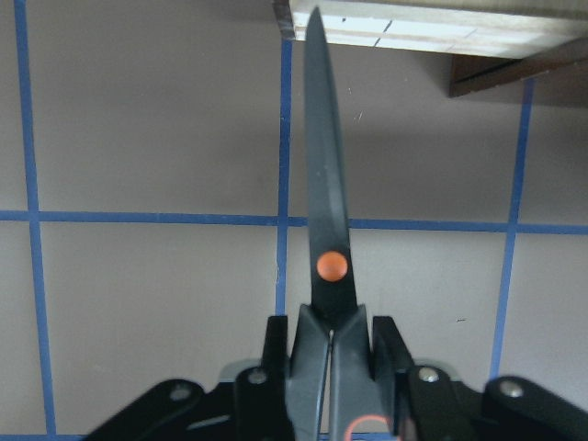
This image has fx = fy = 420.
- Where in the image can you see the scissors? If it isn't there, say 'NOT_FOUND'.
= (326, 193)
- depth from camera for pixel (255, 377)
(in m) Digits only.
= 0.115
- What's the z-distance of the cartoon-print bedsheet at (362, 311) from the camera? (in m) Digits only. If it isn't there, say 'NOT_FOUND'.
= NOT_FOUND
